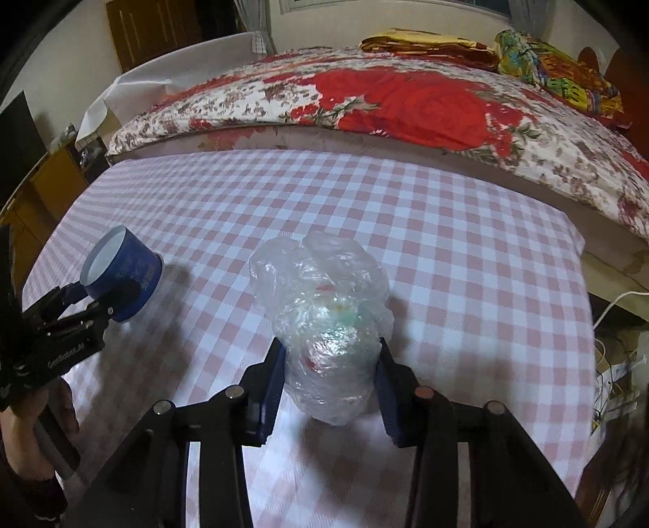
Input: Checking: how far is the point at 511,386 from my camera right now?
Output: ~4.9in.
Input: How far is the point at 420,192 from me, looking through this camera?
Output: ~9.6in.
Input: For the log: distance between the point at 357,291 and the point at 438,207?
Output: ~6.8in.
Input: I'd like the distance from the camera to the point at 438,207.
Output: ~8.9in.
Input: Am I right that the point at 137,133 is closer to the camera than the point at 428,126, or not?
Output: No.
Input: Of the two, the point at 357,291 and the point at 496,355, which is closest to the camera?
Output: The point at 357,291.
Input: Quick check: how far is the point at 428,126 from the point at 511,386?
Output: ~11.5in.
